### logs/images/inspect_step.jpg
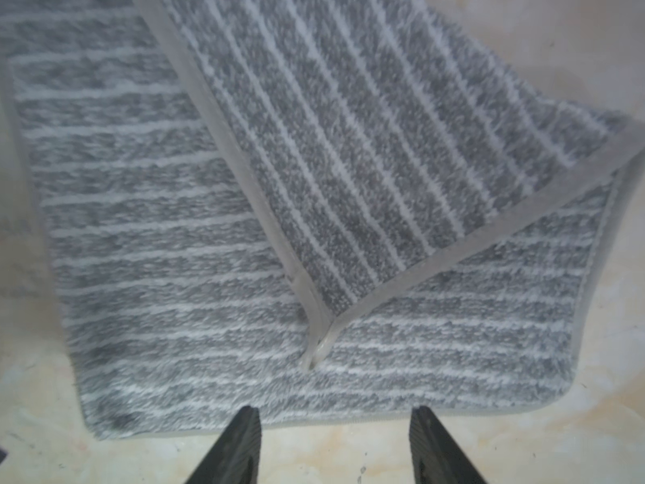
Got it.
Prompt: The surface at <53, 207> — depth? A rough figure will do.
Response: Approximately 5 inches.

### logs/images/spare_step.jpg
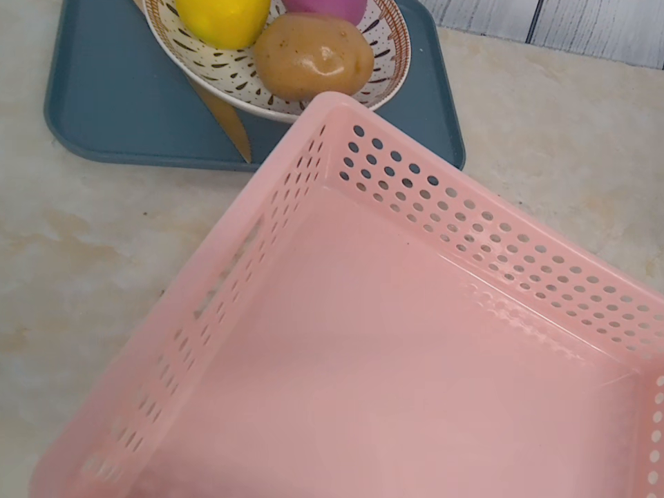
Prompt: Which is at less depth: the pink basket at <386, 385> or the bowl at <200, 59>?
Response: The pink basket.

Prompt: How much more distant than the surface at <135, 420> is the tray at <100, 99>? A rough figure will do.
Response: Approximately 5 inches.

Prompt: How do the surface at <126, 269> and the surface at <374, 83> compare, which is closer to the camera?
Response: The surface at <126, 269>.

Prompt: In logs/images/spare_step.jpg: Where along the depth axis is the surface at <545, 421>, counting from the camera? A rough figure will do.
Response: Approximately 12 inches.

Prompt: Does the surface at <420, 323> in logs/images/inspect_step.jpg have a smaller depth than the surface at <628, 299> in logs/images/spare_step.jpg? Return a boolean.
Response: True

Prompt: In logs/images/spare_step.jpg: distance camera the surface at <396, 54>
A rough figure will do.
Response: Approximately 16 inches.

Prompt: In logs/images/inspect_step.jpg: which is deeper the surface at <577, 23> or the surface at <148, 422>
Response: The surface at <148, 422>.

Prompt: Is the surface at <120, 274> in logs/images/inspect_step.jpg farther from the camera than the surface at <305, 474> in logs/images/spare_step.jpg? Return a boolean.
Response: False

